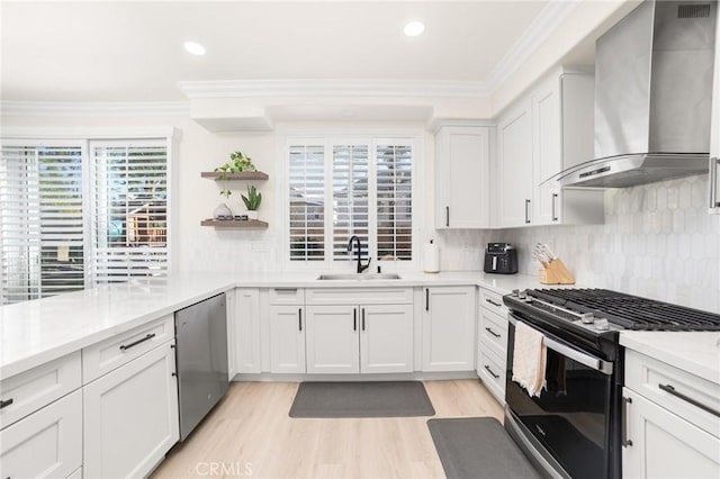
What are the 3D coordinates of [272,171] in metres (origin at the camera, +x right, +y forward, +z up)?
(-0.93, 3.32, 0.73)

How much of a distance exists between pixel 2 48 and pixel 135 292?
2.19 m

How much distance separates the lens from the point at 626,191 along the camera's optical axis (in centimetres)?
191

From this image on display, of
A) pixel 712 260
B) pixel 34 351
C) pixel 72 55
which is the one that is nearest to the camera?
pixel 34 351

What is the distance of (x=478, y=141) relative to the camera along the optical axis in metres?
3.01

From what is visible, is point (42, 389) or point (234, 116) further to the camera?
point (234, 116)

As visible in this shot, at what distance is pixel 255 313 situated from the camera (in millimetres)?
2662

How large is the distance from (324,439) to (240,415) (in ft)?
2.24

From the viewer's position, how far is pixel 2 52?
239cm

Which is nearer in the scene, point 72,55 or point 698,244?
point 698,244

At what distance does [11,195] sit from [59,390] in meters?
3.56

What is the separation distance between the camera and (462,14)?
1.99 metres

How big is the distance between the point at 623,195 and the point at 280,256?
2.90 m

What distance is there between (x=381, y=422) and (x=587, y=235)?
1.97 m

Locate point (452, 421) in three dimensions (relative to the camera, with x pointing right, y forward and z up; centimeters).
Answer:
(64, 214, -126)

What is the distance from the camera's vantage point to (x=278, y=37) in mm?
2205

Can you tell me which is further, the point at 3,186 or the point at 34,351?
the point at 3,186

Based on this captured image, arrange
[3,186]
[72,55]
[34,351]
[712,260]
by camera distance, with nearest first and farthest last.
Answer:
[34,351] → [712,260] → [72,55] → [3,186]

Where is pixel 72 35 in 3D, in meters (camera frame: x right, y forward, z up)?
(-2.04, 2.20, 1.45)

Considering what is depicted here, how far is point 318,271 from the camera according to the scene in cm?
330

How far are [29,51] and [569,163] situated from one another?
402cm

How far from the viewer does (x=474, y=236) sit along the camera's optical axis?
130 inches

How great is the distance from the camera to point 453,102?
116 inches
